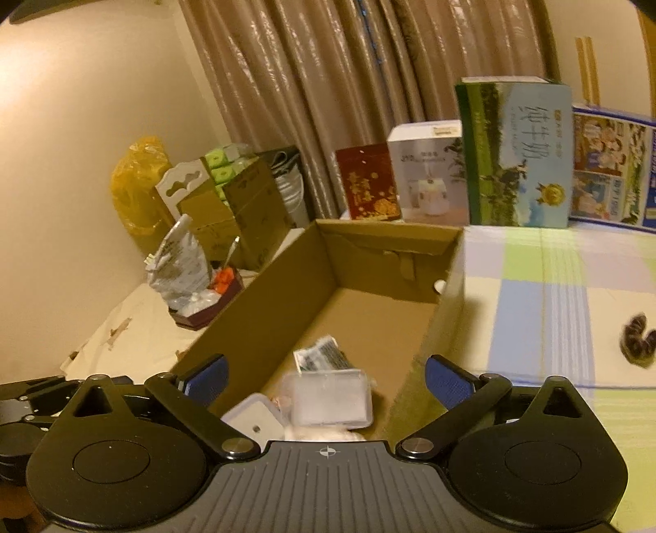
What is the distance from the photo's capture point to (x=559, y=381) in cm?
7.1

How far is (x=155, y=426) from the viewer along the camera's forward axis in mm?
58

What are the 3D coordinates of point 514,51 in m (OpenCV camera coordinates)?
(0.811, -1.004, 0.850)

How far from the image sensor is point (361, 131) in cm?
145.2

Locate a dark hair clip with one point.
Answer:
(638, 340)

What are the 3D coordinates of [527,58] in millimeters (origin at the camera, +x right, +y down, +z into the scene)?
(857, -964, 831)

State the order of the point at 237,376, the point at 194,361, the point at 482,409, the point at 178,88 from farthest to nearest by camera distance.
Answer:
the point at 178,88 > the point at 237,376 > the point at 194,361 > the point at 482,409

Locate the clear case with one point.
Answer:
(332, 396)

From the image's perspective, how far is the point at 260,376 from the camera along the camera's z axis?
1.272 feet

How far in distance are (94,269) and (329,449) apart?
1.66 metres

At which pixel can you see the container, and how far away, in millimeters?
(256, 422), 301 millimeters

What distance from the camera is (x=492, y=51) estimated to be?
0.89 m

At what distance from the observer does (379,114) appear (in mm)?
1313

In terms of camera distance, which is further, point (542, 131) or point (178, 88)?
point (178, 88)

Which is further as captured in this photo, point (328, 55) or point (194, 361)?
point (328, 55)

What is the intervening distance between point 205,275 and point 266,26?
1295mm

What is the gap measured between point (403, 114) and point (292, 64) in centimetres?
62.9

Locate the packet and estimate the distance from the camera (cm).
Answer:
[324,357], 33.8 cm

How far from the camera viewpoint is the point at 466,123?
41.8cm

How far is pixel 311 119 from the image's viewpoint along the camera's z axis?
1.46 meters

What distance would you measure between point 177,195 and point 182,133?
2.028 feet
